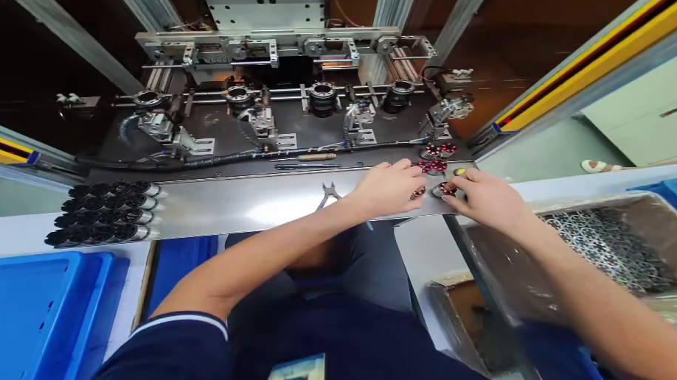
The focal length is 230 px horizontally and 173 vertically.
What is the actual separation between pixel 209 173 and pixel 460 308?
3.627 feet

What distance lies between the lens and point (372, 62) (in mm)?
1077

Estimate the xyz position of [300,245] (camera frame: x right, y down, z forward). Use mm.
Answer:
(-55, 101, 327)

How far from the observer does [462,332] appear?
3.030ft

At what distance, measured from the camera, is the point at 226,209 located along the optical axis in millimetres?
1001

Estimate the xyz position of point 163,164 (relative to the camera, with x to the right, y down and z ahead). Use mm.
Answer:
(-350, -67, 441)

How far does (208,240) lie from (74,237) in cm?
59.6

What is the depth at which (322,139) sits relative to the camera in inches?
20.67

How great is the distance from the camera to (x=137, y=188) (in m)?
0.433

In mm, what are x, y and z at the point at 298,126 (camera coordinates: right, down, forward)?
(-100, -204, 544)

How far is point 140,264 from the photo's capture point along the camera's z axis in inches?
20.90

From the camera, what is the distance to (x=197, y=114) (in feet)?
1.758

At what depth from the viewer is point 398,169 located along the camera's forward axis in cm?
38.2

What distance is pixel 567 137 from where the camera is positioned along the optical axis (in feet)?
5.595

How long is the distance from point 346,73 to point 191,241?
5.541 feet
